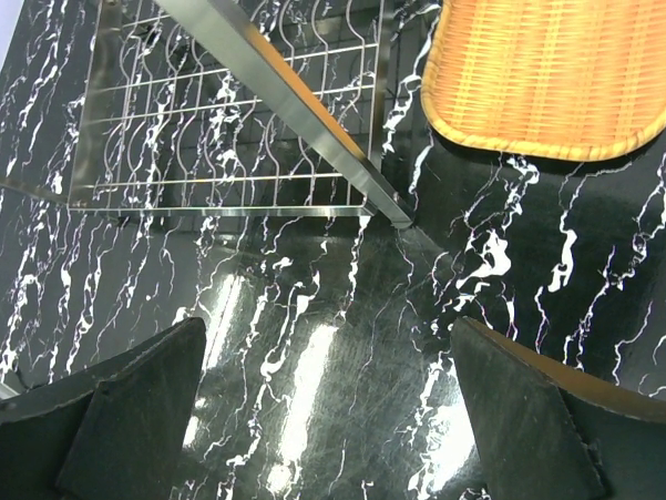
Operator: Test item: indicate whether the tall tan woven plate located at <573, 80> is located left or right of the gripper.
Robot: Right.
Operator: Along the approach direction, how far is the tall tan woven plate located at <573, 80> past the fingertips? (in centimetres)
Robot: 27.0 cm.
